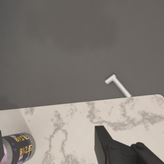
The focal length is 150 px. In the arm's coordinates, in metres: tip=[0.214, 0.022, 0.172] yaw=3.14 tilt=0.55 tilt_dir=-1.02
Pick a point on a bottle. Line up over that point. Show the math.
Bottle: at (18, 148)
Going straight down, the gripper lands at: (91, 124)
Offset right in the image ≈ -0.117 m
Offset up in the image ≈ -0.032 m
Image right, in the arm's axes = (cos(yaw), sin(yaw)) = (cos(3.14), sin(3.14)) = (-1.000, 0.002)
Image up, in the arm's axes = (-sin(yaw), cos(yaw)) = (-0.002, -1.000)
Move = offset right · image right + offset up · image up = -0.117 · (-1.000, 0.002) + (-0.032) · (-0.002, -1.000) = (0.117, 0.032) m
Goal = tip + move = (0.214, 0.022) + (0.117, 0.032) = (0.331, 0.054) m
Distance to move = √(0.117² + 0.032²) = 0.121 m
Lined up before moving (within 0.02 m)? 0.121 ≥ 0.02, so no
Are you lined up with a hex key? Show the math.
Hex key: at (119, 85)
Going straight down, the gripper lands at: (91, 124)
Offset right in the image ≈ 0.057 m
Offset up in the image ≈ 0.067 m
Image right, in the arm's axes = (cos(yaw), sin(yaw)) = (cos(3.14), sin(3.14)) = (-1.000, 0.002)
Image up, in the arm's axes = (-sin(yaw), cos(yaw)) = (-0.002, -1.000)
Move = offset right · image right + offset up · image up = 0.057 · (-1.000, 0.002) + 0.067 · (-0.002, -1.000) = (-0.057, -0.067) m
Goal = tip + move = (0.214, 0.022) + (-0.057, -0.067) = (0.157, -0.045) m
Distance to move = √((-0.057)² + (-0.067)²) = 0.088 m
Lined up (within 0.02 m)? 0.088 ≥ 0.02, so no
